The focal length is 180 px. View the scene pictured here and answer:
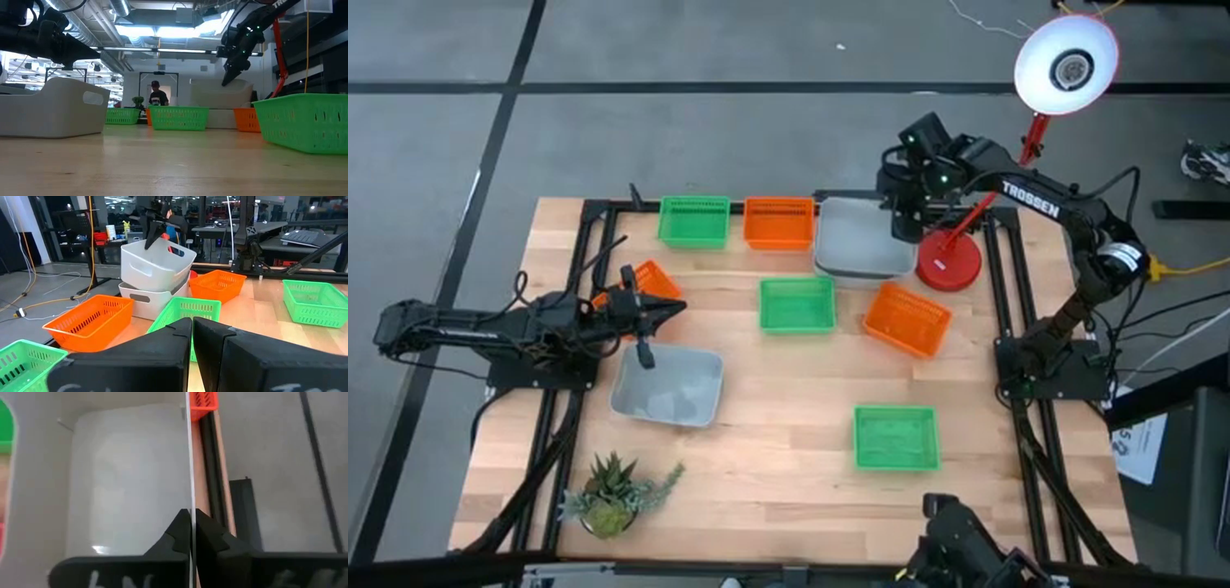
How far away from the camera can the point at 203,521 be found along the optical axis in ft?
0.292

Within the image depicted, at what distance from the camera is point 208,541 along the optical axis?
0.069m

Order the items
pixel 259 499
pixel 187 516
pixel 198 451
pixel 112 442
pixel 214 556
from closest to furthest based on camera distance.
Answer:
pixel 214 556 < pixel 187 516 < pixel 112 442 < pixel 198 451 < pixel 259 499

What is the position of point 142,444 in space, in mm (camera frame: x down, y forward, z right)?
(-48, 180, -32)

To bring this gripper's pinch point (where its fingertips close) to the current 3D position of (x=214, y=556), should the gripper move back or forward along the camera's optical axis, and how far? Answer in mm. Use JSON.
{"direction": "back", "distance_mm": 46}

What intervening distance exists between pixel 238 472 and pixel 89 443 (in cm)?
113.9

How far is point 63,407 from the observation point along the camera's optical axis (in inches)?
6.82

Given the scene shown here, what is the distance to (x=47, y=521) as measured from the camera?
0.153 meters

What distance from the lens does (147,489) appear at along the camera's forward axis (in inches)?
6.79

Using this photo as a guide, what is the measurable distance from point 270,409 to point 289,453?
0.366m

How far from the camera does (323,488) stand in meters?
1.294

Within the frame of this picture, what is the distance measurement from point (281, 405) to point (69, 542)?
167.5 centimetres

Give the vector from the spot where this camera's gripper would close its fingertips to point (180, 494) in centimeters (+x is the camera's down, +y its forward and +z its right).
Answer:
(-1.4, 5.9, -0.4)

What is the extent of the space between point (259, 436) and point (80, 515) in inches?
53.91

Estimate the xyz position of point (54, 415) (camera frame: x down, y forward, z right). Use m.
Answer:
(-0.071, 0.165, -0.113)

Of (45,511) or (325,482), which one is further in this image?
(325,482)

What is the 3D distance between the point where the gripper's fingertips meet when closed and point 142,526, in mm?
72

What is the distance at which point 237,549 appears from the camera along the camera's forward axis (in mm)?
62

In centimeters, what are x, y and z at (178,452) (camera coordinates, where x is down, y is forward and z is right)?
(-3.8, 17.6, 0.5)

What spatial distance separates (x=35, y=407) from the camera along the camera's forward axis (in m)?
0.148

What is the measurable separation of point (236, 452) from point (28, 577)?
1249 millimetres

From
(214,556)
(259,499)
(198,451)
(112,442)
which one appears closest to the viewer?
(214,556)

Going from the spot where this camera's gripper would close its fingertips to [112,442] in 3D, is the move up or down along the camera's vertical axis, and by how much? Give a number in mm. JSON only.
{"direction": "up", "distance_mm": 69}

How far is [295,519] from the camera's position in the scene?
1.207m

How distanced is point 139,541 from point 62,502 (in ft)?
0.274

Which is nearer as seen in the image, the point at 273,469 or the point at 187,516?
the point at 187,516

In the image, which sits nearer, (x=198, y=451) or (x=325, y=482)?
(x=198, y=451)
